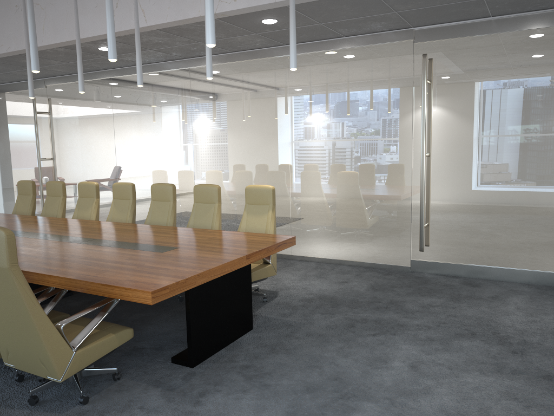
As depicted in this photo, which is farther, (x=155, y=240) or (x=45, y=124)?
(x=45, y=124)

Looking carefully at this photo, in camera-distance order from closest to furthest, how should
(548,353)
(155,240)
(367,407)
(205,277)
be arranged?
(367,407) < (205,277) < (548,353) < (155,240)

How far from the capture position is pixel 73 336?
3791 mm

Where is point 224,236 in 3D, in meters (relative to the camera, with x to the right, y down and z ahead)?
(-0.60, 0.32, 5.47)

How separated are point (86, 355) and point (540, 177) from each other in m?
5.72

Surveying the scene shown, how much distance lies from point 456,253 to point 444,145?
1.54m

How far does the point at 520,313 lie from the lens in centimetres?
532

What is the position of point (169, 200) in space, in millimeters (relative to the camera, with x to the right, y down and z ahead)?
(-1554, -113, 6940)

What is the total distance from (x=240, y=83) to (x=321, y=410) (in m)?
6.01

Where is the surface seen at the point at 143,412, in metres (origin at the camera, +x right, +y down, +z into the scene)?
(-0.97, 1.49, 3.49)

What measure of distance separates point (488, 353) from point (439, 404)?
1.11 m

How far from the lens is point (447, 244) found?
690cm

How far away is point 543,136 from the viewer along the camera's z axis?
6160mm

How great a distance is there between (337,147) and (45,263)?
182 inches

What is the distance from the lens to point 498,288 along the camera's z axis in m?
6.27

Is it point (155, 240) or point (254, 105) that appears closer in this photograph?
point (155, 240)

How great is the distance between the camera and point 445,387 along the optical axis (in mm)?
3759

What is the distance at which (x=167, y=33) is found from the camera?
265 inches

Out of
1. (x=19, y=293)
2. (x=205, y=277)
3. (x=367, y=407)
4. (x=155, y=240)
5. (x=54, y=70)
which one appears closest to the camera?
(x=19, y=293)

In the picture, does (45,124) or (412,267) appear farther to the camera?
(45,124)

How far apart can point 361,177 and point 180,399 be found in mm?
4639

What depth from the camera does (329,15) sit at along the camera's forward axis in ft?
19.6

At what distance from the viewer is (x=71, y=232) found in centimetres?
600
